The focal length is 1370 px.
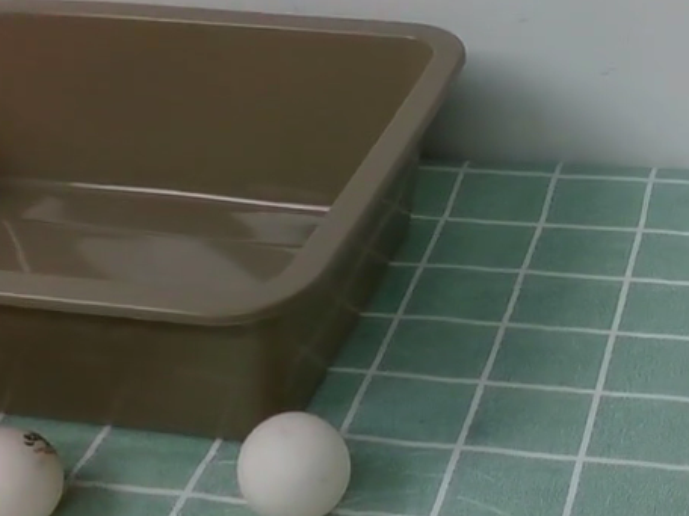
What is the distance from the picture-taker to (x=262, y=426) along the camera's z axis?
0.50 m

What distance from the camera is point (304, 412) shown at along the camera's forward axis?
1.672 ft

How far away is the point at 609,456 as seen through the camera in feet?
1.67

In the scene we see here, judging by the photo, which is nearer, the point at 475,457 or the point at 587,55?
the point at 475,457

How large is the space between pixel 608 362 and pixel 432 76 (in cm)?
14.5

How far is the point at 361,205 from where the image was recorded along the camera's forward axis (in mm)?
513

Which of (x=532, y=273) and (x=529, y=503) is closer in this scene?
(x=529, y=503)

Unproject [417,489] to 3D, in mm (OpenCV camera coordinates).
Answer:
(27, 87, 513)

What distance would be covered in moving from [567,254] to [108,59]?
0.802ft

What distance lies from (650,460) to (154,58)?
1.053 ft

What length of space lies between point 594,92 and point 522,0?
2.31 inches

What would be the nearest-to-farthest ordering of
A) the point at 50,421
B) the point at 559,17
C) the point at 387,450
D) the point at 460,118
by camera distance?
the point at 387,450 < the point at 50,421 < the point at 559,17 < the point at 460,118

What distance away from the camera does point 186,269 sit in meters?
0.66

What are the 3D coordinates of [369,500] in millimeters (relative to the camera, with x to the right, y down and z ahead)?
(9, 90, 512)

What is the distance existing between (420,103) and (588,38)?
12.1 cm

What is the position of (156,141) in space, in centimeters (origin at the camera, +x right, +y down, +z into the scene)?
(-9.3, -5.9, 70.8)

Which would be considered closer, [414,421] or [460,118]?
[414,421]

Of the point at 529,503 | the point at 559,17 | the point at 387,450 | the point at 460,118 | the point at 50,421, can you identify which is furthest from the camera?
the point at 460,118

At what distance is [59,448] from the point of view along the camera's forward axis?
22.18 inches

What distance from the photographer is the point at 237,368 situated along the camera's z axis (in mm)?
509

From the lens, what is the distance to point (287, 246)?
2.179ft

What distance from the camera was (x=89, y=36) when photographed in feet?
2.25

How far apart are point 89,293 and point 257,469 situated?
0.278ft
